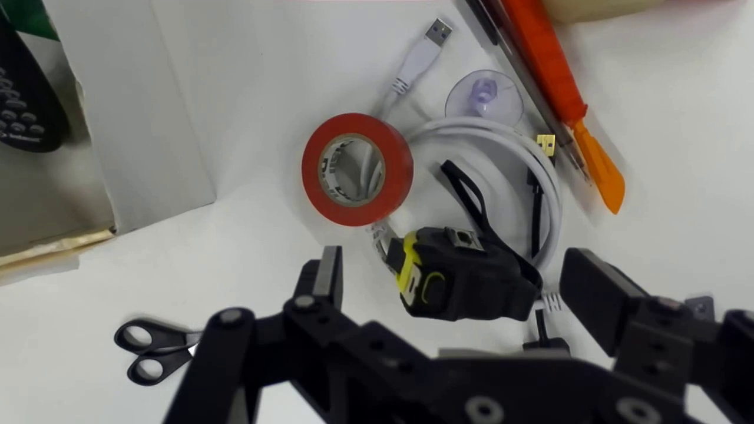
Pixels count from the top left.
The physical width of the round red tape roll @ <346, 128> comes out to 0.07 metres.
